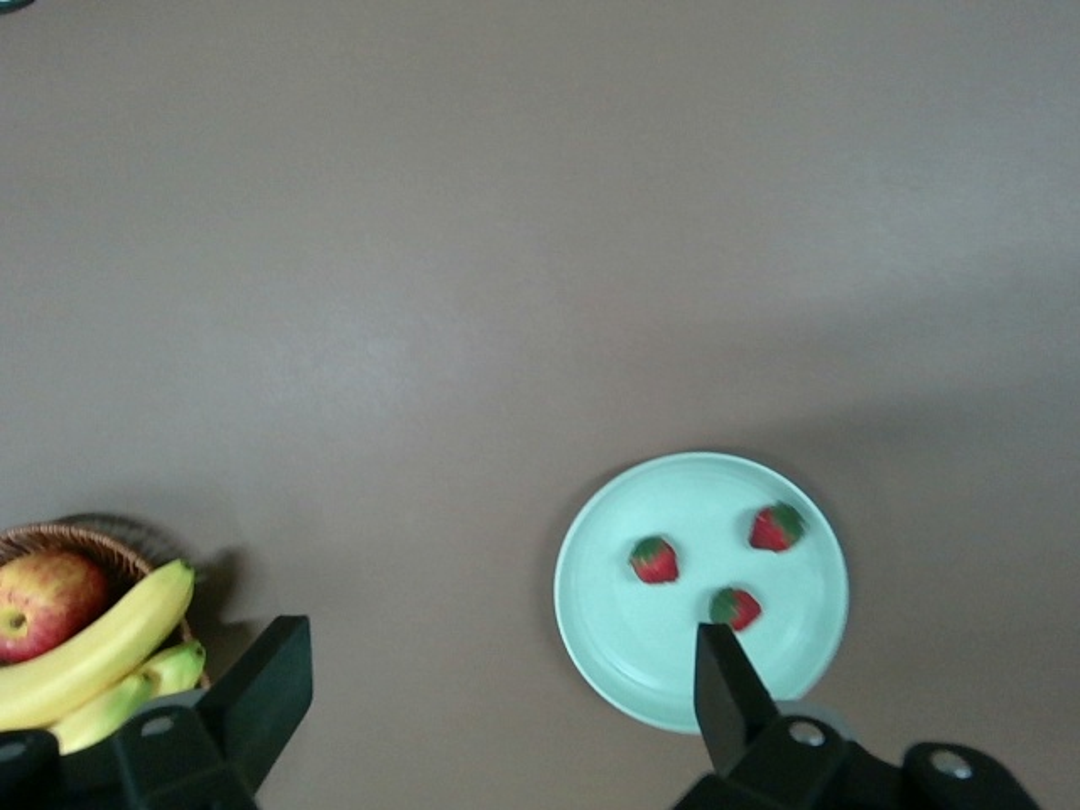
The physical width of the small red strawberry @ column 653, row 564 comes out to 0.031 meters.
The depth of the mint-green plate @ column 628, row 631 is 0.475 meters.
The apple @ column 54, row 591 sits 0.441 meters from the camera.
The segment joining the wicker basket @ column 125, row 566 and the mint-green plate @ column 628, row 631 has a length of 0.376 meters.
